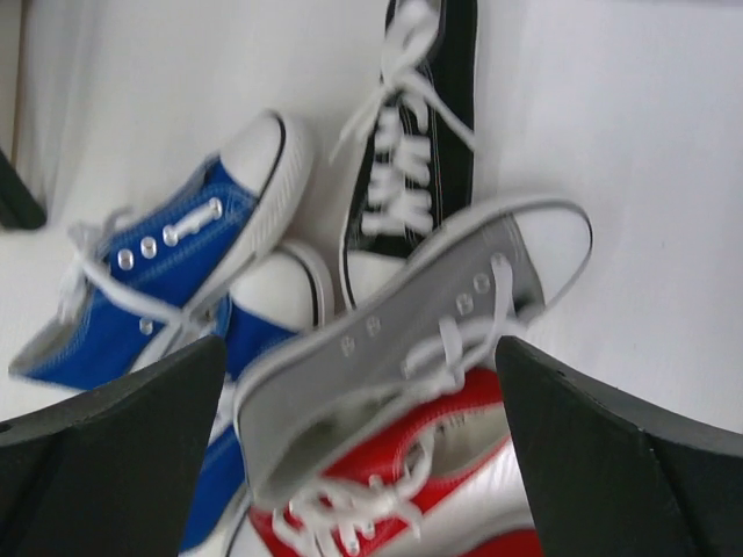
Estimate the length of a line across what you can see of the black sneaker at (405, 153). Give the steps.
True size ≈ 7.1 cm
Edges: (365, 152), (472, 155)
Apparent size = √((472 - 365)² + (155 - 152)²) = 107 px
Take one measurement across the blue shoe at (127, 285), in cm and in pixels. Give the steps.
True size ≈ 22.7 cm
Edges: (23, 348), (307, 179)
Apparent size = √((307 - 23)² + (348 - 179)²) = 330 px
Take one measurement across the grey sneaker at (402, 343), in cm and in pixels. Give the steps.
True size ≈ 23.9 cm
Edges: (245, 460), (582, 211)
Apparent size = √((582 - 245)² + (460 - 211)²) = 419 px
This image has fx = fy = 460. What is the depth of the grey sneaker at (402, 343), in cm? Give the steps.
Depth = focal length × true size / apparent size = 460 × 23.9 / 419 = 26.2 cm
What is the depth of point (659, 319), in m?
0.310
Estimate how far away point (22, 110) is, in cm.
38.5
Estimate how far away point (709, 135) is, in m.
0.306
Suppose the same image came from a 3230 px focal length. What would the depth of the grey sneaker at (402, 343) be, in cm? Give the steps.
Depth = focal length × true size / apparent size = 3230 × 23.9 / 419 = 184.2 cm
